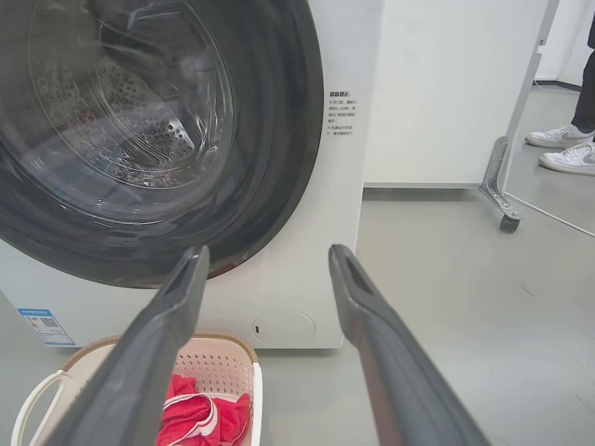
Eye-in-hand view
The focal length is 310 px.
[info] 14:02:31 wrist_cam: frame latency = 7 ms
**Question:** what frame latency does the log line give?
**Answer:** the log gives a frame latency of 7 ms.

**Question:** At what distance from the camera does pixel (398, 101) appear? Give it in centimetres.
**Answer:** 93.7cm

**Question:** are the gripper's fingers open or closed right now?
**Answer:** the gripper is open, with a wide gap between its two fingers.

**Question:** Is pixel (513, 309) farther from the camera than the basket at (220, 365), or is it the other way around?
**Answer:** Pixel (513, 309)

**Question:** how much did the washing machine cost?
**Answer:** can't tell from the photo.

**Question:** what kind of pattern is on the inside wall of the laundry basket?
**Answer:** it's dotted with rows of small holes.

